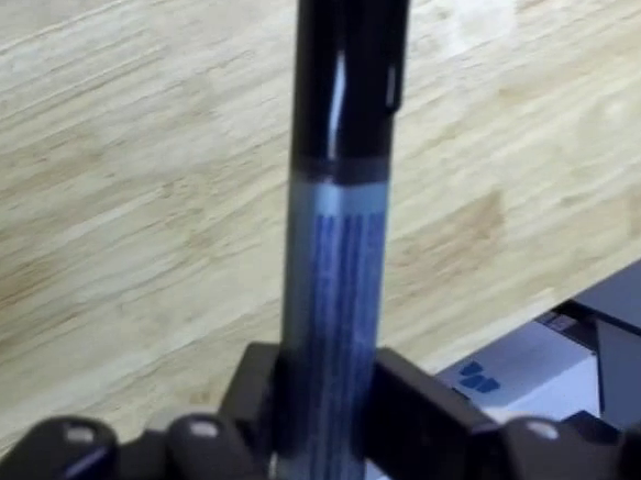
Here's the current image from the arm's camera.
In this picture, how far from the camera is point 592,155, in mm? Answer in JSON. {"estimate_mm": 642}
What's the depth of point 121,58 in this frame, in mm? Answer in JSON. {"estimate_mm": 420}
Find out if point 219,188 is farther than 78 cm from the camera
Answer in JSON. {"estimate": false}
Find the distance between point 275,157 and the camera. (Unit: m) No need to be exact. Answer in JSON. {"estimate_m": 0.49}
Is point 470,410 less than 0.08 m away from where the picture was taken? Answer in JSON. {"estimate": false}
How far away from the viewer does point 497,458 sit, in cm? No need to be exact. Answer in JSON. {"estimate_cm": 14}
